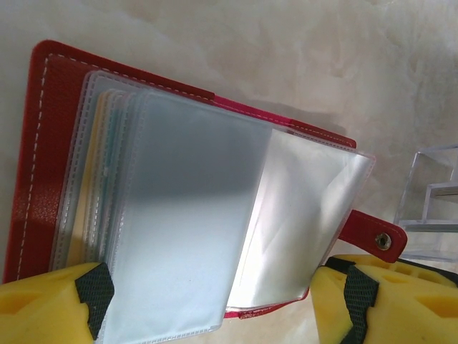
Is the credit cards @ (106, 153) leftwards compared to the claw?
yes

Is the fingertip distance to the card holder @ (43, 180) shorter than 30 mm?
no

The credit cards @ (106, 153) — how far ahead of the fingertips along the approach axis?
approx. 0.011 m

